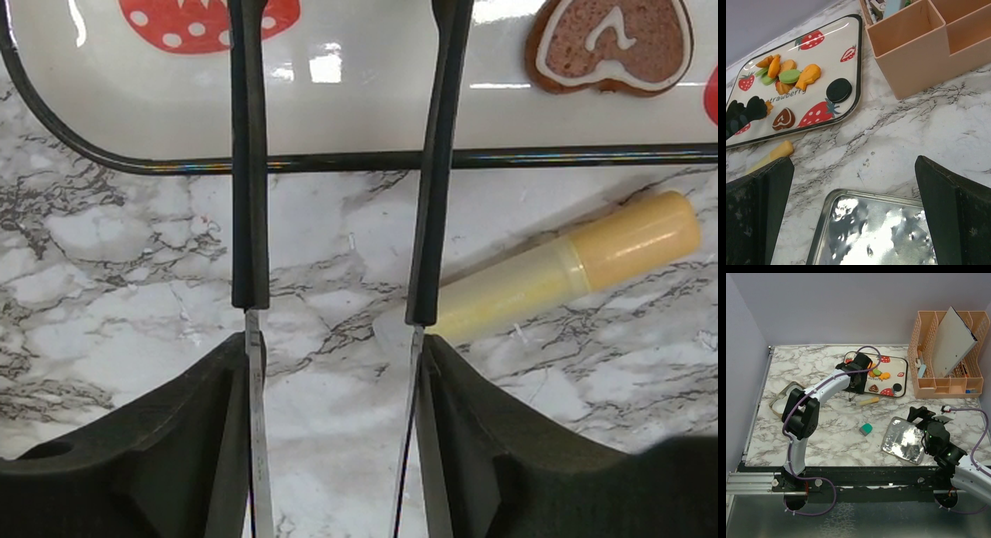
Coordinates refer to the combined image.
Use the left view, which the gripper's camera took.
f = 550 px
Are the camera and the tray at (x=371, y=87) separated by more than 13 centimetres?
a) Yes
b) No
a
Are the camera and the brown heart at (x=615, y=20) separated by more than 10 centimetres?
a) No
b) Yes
b
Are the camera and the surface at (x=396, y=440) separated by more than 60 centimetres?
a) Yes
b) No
b
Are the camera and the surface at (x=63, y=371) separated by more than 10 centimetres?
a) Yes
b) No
a
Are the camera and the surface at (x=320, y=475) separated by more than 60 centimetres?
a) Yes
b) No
b
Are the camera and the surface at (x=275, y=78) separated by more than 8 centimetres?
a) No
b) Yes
b
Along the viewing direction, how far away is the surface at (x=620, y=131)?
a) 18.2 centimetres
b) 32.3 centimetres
a
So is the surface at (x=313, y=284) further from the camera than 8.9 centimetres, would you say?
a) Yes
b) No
a
